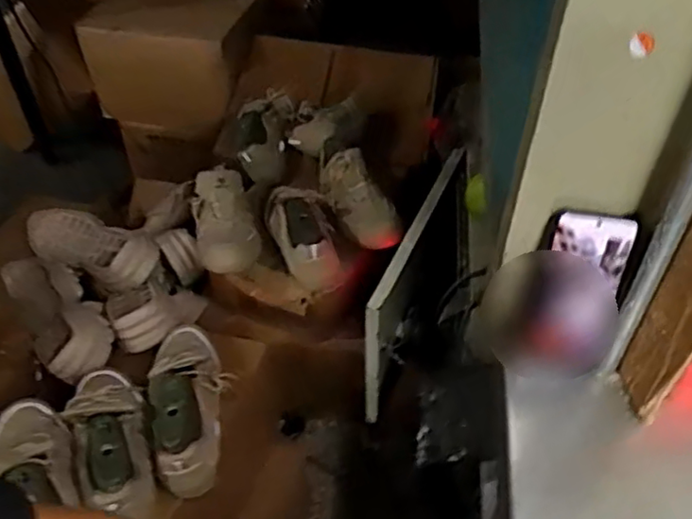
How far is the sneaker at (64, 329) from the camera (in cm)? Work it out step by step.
Edge pixels: (14, 261), (74, 385)
Actual size parallel to the image plane: about 22.2 cm
Size in pixels = sqrt((74 - 14)^2 + (385 - 261)^2) = 138 px
Focal length: about 640 px
Distance = focal length * actual size / size in pixels = 640 * 22.2 / 138 = 103.0 cm
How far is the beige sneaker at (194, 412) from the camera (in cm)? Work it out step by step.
Edge pixels: (197, 327), (173, 495)
Actual size parallel to the image plane: about 23.7 cm
Size in pixels = sqrt((197 - 173)^2 + (495 - 327)^2) = 170 px
Distance = focal length * actual size / size in pixels = 640 * 23.7 / 170 = 89.2 cm
